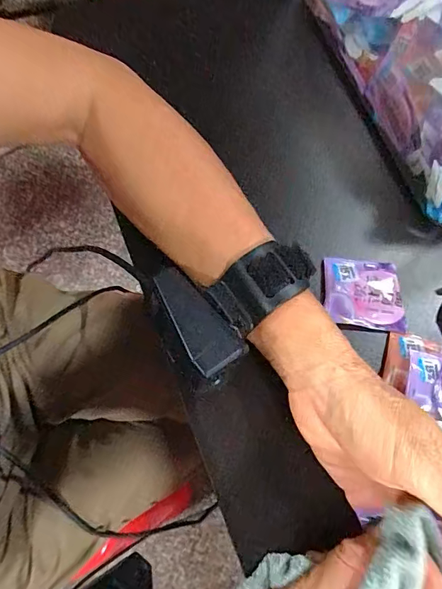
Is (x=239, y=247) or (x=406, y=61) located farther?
(x=406, y=61)

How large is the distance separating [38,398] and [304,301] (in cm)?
29.3

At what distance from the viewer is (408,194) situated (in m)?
0.312

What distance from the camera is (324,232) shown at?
0.371 m

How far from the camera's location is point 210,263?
24.9cm

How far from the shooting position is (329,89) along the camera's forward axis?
342 mm

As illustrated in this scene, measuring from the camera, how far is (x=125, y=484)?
40.7 cm

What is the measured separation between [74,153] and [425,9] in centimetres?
96.7

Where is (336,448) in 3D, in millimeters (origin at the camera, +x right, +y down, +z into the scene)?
(64, 85, 233)

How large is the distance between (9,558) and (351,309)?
344mm

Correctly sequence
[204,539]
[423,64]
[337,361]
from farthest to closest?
[204,539]
[423,64]
[337,361]

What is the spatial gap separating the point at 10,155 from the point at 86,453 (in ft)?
3.104

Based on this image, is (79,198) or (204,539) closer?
(204,539)

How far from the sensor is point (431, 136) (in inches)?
11.09

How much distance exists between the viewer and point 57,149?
1082 mm

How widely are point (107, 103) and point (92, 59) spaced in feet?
0.108

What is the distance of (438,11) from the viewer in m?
0.271

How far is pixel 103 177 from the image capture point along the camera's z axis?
0.271 meters

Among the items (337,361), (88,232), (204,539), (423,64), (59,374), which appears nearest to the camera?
(337,361)

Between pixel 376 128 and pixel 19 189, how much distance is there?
0.986 m

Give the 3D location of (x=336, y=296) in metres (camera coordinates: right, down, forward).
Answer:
(0.078, 0.001, 0.285)

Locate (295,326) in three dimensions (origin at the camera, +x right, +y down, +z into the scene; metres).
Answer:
(0.041, 0.017, 0.233)

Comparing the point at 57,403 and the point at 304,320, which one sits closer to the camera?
the point at 304,320
